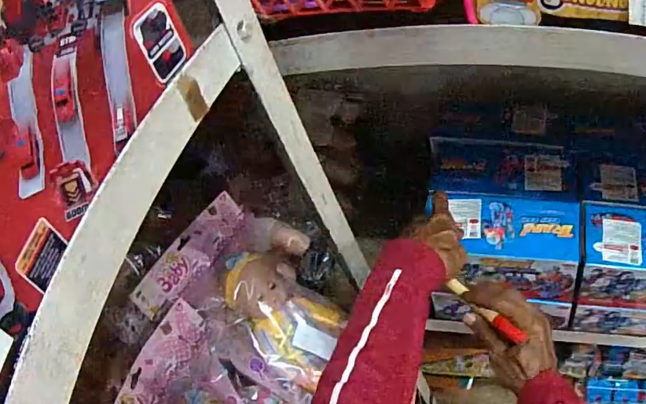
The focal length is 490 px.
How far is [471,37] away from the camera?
388mm

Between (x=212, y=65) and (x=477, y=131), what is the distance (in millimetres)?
492

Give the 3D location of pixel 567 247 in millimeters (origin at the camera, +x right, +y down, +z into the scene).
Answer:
(296, 49, 535)

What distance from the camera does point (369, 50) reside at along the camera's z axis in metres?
0.41

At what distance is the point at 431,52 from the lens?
1.311 feet

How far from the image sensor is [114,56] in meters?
0.24

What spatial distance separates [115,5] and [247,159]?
64.6 centimetres

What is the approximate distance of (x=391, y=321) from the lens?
1.262 feet

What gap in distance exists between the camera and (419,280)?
41.6 cm

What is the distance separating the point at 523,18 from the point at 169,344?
52.5 centimetres

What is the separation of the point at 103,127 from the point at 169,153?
0.05 m

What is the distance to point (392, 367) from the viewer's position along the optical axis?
1.174 ft

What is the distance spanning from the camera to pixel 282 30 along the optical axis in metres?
0.44

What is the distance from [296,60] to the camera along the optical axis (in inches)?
17.13

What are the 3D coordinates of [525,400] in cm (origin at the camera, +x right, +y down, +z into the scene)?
(20.1, 20.0, 42.7)

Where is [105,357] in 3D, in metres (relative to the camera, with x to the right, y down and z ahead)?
(-0.335, 0.201, 0.641)

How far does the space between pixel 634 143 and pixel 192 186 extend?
2.362 feet
